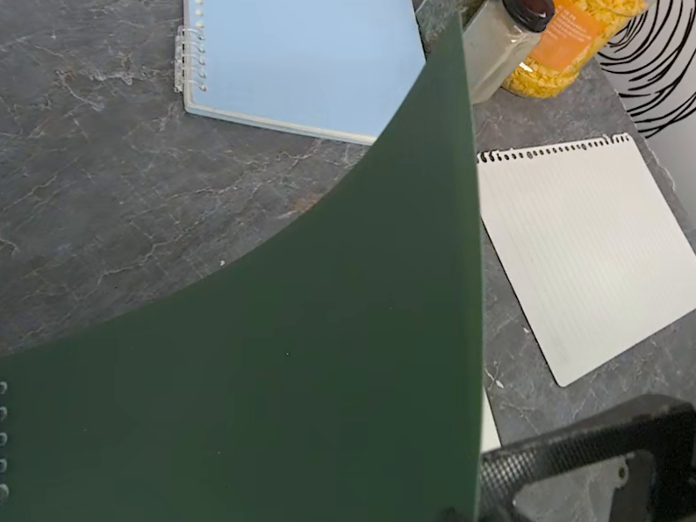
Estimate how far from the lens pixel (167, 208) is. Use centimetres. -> 35.4 centimetres.
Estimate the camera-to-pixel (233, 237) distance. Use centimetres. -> 36.2 centimetres.
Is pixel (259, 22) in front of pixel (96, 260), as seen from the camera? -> No.
